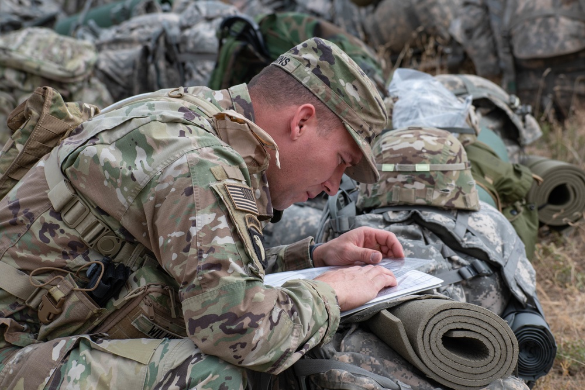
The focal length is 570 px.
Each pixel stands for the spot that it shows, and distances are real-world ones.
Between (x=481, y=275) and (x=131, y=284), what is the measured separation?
173 cm

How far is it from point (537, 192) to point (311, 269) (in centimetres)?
260

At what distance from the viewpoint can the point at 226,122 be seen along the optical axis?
1.84 m

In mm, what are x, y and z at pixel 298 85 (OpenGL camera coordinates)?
(20, 392, -2051)

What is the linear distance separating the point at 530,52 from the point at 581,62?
1.83ft

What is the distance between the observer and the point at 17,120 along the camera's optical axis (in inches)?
81.0

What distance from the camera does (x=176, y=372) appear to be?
1.67 meters

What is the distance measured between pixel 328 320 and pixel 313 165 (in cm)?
57

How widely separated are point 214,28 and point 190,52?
388 mm

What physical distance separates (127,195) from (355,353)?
3.07ft

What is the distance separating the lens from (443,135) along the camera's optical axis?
3213mm

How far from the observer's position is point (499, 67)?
6.76 m

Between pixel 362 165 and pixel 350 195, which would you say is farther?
pixel 350 195

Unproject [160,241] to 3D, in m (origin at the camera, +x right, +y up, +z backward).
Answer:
(-0.38, -0.13, -1.63)

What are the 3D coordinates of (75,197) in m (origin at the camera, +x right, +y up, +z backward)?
(-0.67, -0.01, -1.76)

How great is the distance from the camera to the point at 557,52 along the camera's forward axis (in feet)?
19.6

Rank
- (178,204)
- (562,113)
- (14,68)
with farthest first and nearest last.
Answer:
(562,113), (14,68), (178,204)

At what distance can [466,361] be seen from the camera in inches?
76.8

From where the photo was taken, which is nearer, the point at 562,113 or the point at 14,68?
the point at 14,68

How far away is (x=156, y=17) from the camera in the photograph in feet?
24.9

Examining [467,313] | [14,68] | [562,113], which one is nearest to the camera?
[467,313]

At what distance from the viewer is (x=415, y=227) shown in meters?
2.89

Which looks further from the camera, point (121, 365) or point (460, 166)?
point (460, 166)
